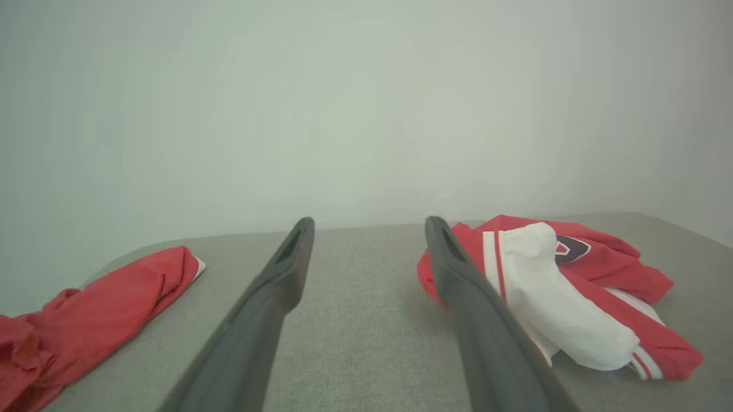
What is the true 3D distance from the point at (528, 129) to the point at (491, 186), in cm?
Somewhere around 15.4 cm.
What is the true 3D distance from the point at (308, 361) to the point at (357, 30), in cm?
Somewhere around 55.4 cm.
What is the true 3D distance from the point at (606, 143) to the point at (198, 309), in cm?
Somewhere around 93.3 cm.
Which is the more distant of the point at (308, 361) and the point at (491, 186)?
The point at (491, 186) is the farther one.
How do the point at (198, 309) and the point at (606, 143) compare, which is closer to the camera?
The point at (198, 309) is nearer.
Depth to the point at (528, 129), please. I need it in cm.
It's about 63.8 cm away.
